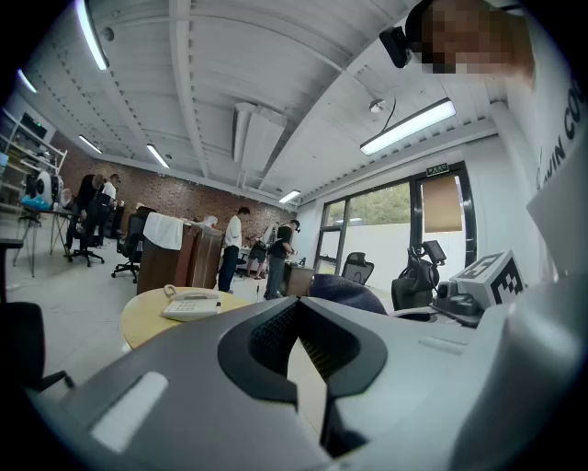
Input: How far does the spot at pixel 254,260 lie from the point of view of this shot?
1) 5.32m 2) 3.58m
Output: 2) 3.58m
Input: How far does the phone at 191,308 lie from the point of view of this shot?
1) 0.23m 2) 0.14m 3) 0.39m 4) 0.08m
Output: 3) 0.39m
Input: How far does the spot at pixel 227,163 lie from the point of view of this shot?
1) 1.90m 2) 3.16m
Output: 2) 3.16m
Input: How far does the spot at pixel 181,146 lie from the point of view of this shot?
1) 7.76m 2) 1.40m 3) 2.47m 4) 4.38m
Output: 3) 2.47m
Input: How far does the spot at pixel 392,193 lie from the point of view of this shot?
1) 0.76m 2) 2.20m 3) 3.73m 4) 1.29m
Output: 2) 2.20m
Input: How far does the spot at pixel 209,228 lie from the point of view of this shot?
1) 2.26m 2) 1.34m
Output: 2) 1.34m
